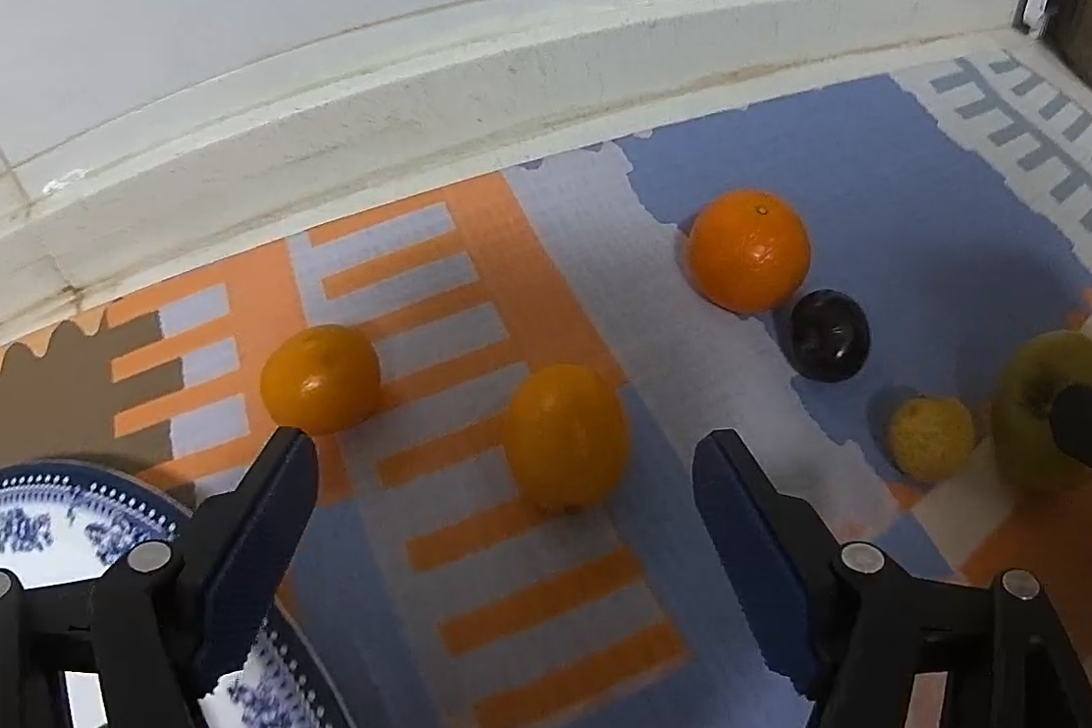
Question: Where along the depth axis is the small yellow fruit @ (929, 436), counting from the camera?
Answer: 129 millimetres

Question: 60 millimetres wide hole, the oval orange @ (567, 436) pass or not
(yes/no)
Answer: Yes

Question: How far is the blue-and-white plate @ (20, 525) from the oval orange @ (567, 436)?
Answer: 174 millimetres

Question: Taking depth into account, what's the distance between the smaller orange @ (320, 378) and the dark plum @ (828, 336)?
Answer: 143 millimetres

